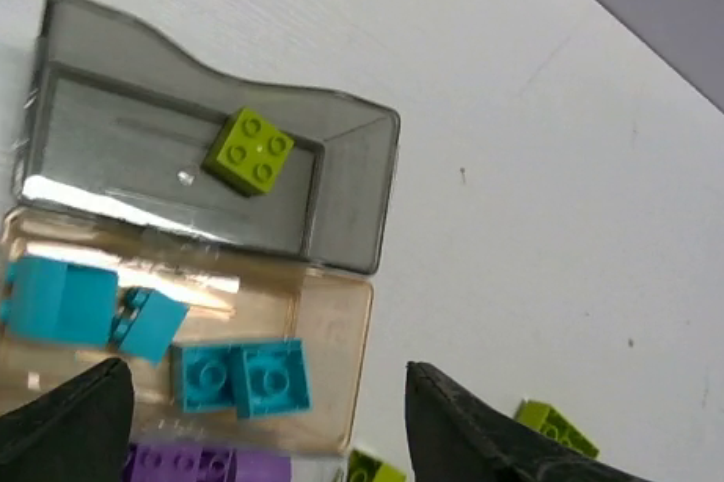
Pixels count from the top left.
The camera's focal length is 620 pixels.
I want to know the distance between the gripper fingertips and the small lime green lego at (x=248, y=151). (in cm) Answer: 17.8
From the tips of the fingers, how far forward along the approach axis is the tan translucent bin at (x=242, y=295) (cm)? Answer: 13.1
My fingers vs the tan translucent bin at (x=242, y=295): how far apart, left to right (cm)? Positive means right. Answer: -2.0
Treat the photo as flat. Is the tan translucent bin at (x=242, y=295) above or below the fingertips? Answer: above
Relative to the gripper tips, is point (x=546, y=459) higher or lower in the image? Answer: lower
